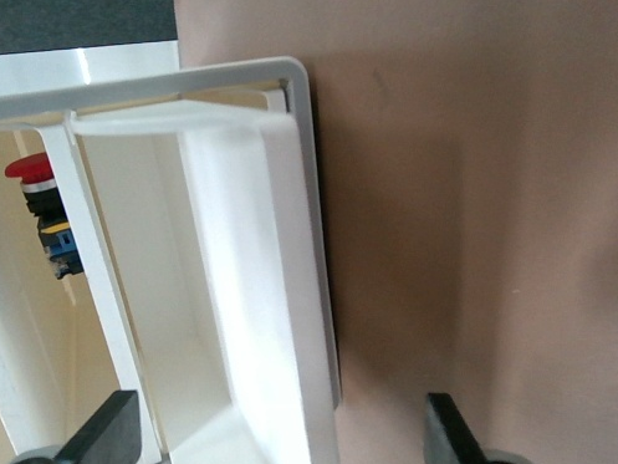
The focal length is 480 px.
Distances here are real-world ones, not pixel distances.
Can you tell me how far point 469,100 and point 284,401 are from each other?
0.154m

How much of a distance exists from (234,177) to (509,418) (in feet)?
0.520

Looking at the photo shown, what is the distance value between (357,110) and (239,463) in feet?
0.884

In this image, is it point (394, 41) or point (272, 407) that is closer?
point (394, 41)

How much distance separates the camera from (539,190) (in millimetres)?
168

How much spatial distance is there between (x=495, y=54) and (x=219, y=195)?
0.144 metres

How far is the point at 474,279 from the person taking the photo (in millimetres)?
210

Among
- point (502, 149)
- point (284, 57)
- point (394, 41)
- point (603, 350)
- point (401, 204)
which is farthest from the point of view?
point (284, 57)

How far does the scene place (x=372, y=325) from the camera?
0.314 m

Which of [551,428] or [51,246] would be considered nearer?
[551,428]

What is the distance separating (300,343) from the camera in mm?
172

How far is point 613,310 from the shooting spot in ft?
0.493

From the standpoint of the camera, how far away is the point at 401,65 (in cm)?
22.5

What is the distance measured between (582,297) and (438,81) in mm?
103

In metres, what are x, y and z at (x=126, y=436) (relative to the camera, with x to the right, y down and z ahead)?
(-0.054, 0.060, 0.140)

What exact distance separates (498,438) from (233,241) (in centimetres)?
15.9

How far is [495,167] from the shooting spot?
0.184m

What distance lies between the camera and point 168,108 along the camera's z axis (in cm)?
24.9

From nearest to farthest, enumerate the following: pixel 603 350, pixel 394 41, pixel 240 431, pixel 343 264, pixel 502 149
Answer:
pixel 603 350 → pixel 502 149 → pixel 394 41 → pixel 343 264 → pixel 240 431

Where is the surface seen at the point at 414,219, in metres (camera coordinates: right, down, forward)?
(0.053, -0.006, 0.243)

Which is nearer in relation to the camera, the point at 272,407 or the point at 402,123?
the point at 402,123

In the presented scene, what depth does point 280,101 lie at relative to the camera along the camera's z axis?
30.8 centimetres

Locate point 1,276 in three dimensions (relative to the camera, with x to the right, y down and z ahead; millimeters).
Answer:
(-201, 29, 315)
